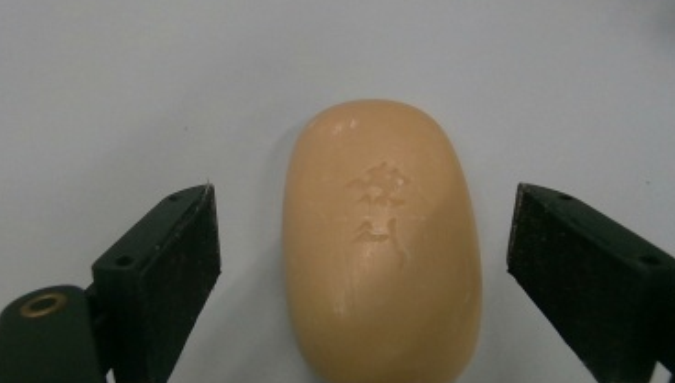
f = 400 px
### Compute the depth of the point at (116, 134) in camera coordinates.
15.3cm.

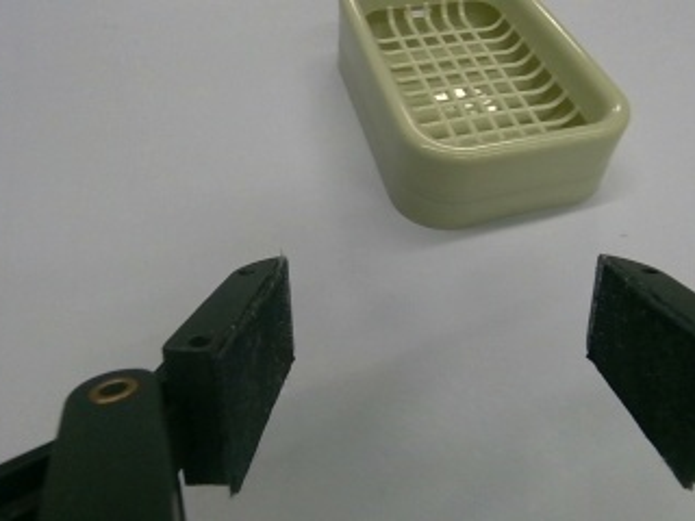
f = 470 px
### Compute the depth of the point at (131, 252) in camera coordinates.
16.7cm.

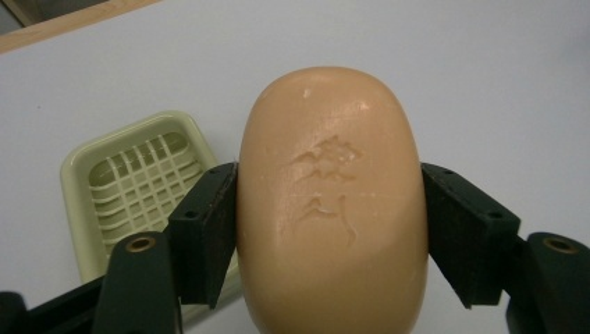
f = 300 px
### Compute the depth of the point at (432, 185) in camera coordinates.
8.6cm.

